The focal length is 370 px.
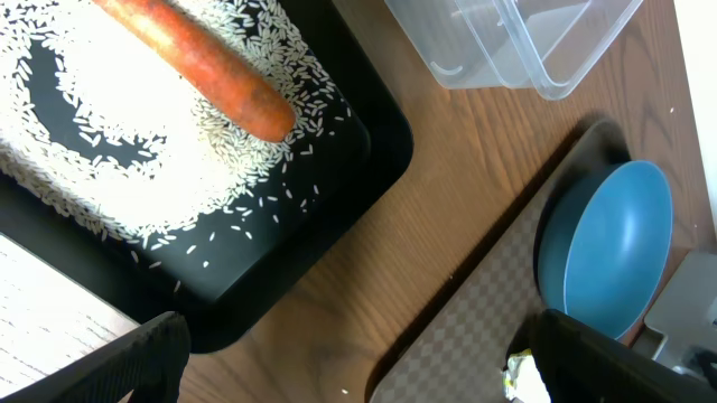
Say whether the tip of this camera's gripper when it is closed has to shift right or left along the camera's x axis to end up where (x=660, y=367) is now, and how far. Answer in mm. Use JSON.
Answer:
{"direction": "right", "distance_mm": 54}

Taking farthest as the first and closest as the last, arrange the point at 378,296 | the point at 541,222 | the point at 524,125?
the point at 541,222 > the point at 524,125 > the point at 378,296

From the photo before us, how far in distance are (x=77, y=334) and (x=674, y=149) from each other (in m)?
0.68

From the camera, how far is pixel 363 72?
0.722ft

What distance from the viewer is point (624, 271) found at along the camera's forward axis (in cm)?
43.4

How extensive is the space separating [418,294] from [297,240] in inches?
5.20

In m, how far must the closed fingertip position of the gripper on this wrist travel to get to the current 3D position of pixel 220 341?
0.14

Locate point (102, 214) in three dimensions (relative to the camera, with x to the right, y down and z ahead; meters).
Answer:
(-0.140, 0.006, 0.195)

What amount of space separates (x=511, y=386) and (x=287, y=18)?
1.327 feet

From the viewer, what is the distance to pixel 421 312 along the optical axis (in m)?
0.32

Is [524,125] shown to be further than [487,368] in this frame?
No

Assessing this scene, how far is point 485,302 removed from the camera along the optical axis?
34.9 centimetres

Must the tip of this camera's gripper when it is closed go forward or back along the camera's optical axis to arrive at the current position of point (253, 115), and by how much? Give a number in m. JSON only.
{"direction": "forward", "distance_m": 0.101}

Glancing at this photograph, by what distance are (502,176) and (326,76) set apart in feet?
0.64

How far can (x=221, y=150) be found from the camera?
217 millimetres

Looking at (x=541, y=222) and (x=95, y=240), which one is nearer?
(x=95, y=240)

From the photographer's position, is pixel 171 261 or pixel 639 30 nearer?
pixel 171 261

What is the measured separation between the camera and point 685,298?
525 millimetres

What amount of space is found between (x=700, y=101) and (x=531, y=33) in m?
0.41

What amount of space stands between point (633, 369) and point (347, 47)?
20.0 centimetres

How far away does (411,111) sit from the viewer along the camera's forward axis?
10.99 inches

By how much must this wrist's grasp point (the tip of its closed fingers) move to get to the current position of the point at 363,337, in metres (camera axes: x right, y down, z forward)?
(0.003, 0.077, 0.202)

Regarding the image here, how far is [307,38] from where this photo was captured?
227 millimetres

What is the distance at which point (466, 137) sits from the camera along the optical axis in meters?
0.31

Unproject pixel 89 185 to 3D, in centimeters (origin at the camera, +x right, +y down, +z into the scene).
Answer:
(-14.3, -0.9, 19.0)

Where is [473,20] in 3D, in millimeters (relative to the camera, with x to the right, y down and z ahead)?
(63, -103, 204)

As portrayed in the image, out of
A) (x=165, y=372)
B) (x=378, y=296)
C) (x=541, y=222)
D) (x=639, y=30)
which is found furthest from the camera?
(x=639, y=30)
